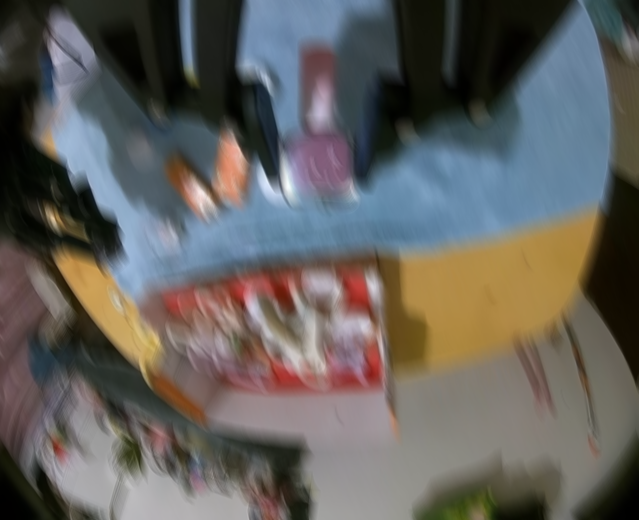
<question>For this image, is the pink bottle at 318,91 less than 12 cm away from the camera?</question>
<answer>yes</answer>
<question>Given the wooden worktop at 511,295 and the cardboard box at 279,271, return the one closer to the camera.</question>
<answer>The nearer one is the cardboard box.</answer>
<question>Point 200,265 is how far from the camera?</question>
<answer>About 22.5 cm from the camera.</answer>
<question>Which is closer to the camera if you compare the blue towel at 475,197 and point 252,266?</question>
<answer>The blue towel at 475,197, by the look of it.</answer>
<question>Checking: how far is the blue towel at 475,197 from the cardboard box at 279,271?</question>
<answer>Around 17.5 cm.</answer>
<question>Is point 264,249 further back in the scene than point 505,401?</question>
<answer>no</answer>
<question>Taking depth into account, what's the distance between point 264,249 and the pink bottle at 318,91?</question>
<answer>Around 14.9 cm, point to point.</answer>
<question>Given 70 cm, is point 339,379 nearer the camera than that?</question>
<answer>yes</answer>
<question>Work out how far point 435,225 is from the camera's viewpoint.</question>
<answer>About 19.2 cm from the camera.</answer>
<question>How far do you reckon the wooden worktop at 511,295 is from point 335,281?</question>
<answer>The distance is about 22.9 cm.</answer>
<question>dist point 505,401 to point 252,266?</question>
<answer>approx 125.6 cm</answer>
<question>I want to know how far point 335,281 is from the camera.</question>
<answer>It's about 22.1 cm away.</answer>
